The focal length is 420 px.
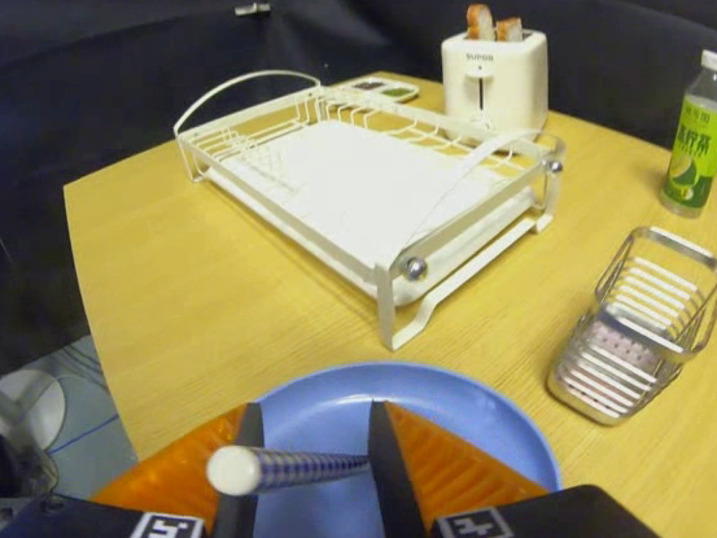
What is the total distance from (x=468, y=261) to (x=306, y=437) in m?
0.21

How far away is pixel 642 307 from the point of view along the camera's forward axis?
0.28 metres

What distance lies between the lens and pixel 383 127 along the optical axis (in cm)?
61.0

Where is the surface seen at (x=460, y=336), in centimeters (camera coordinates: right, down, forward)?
(7.5, 5.7, 30.2)

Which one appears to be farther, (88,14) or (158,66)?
(158,66)

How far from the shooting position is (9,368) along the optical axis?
100.6 centimetres

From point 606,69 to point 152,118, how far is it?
3.391ft

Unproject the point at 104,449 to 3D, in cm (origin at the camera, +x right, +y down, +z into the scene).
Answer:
(-66.1, 57.6, 89.4)

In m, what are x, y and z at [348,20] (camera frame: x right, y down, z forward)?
(-0.012, -0.699, 0.877)

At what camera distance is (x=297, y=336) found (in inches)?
12.50

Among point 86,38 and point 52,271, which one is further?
point 52,271

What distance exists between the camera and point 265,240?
42.9cm

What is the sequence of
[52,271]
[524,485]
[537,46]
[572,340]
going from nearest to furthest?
[524,485]
[572,340]
[537,46]
[52,271]

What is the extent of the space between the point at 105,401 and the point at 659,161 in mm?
1430

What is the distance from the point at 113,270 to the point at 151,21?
0.82m

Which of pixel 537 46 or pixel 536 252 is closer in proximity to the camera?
pixel 536 252

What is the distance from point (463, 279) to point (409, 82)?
0.65 m

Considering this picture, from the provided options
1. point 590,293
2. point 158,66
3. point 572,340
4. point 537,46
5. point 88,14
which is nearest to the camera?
point 572,340

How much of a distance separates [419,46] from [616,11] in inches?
17.95

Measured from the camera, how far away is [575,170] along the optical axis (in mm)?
469

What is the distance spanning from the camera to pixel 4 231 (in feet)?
2.69

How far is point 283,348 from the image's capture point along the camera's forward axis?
309 millimetres

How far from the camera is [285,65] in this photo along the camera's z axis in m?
1.04
